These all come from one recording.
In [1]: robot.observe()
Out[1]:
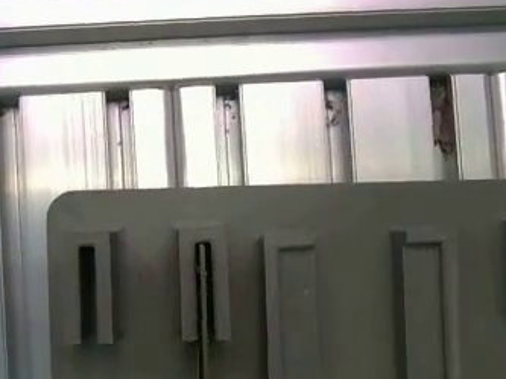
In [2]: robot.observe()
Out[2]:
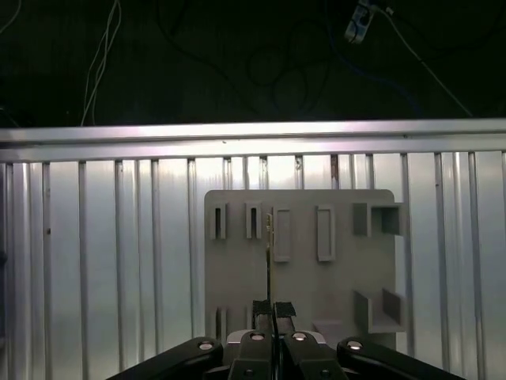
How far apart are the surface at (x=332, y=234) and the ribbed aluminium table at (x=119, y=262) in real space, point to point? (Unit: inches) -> Approximately 9.1 inches
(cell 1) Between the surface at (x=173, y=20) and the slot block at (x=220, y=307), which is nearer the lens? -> The slot block at (x=220, y=307)
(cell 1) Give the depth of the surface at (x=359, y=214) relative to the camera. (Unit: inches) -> Approximately 8.6 inches
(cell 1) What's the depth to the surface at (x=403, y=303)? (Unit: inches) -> Approximately 8.2 inches
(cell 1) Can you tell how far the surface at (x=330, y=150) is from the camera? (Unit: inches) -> Approximately 8.9 inches
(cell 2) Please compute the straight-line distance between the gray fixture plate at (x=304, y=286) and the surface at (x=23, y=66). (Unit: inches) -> Approximately 54.0 inches
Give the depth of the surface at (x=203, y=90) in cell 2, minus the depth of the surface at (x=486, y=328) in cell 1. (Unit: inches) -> 37.9 inches
